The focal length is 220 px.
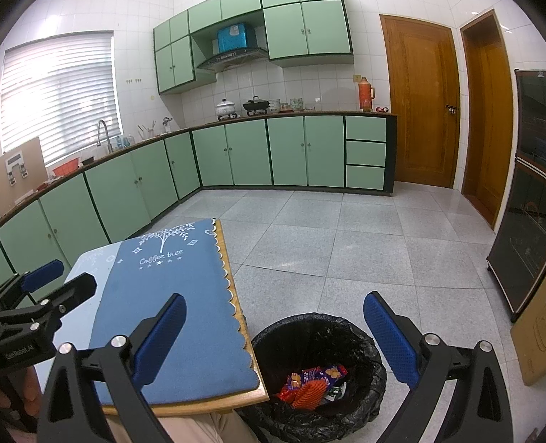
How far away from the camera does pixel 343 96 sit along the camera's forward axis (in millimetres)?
2051

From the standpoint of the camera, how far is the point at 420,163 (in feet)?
6.797

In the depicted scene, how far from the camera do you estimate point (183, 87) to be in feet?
7.465

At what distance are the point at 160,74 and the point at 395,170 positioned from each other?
3145 millimetres

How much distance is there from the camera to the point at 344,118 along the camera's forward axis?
5.600ft

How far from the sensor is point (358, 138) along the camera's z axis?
68.67 inches

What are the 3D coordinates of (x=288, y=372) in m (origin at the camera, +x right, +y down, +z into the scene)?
(0.049, 0.473, 0.573)

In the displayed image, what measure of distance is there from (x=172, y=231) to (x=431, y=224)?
1733 millimetres

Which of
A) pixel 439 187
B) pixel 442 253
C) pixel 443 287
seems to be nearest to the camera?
pixel 443 287

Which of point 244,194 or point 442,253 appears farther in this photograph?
point 244,194

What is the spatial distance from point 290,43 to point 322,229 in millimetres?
1740

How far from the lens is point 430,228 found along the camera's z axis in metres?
1.366

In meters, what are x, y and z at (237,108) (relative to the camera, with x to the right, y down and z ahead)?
(-0.452, -1.439, 2.523)

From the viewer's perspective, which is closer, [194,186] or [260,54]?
[260,54]

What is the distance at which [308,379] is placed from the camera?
0.541m

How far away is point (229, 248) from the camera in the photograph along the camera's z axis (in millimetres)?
1441

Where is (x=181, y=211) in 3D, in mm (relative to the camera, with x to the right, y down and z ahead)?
(-937, -111, 2135)

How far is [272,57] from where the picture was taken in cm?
169.1

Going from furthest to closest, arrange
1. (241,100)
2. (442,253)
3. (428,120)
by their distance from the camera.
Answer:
(241,100)
(428,120)
(442,253)

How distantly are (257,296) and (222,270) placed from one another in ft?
2.076

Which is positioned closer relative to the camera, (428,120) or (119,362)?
(119,362)

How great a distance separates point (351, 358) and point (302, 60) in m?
2.357

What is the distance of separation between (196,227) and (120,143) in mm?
2106
